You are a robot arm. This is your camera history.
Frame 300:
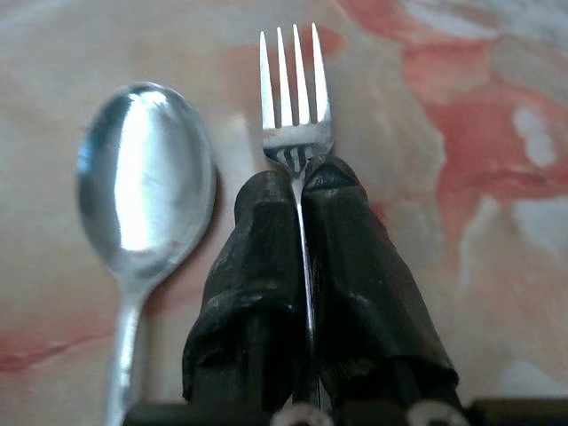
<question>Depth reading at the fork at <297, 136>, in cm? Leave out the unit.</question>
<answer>11.9</answer>
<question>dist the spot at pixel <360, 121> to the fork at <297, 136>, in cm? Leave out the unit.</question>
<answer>2.4</answer>
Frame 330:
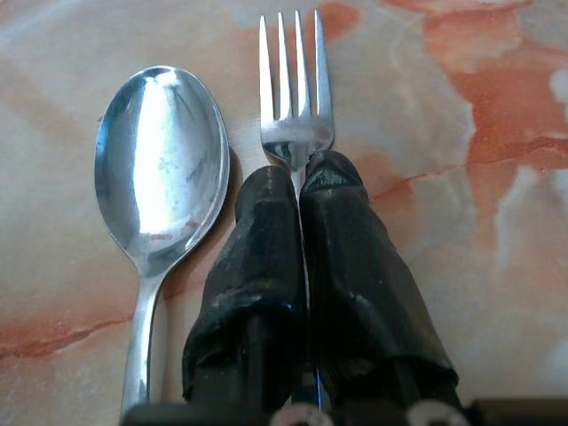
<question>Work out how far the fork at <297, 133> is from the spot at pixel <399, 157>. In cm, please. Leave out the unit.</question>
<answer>3.3</answer>
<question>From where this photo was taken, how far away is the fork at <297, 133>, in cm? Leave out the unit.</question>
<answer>11.7</answer>
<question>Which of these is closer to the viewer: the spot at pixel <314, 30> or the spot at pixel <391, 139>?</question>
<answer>spot at pixel <391, 139></answer>
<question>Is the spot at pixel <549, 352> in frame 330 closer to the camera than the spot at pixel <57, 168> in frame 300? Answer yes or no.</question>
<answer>Yes.</answer>
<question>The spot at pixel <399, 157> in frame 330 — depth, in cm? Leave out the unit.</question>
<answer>11.1</answer>
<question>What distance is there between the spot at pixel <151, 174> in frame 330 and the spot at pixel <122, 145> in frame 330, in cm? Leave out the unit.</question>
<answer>1.8</answer>
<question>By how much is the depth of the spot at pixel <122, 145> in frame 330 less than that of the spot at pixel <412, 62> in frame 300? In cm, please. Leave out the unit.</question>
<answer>2.1</answer>
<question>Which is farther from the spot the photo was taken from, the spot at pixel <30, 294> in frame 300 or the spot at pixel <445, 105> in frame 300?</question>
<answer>spot at pixel <445, 105> in frame 300</answer>
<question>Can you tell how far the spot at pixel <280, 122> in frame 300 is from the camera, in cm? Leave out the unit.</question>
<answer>12.4</answer>
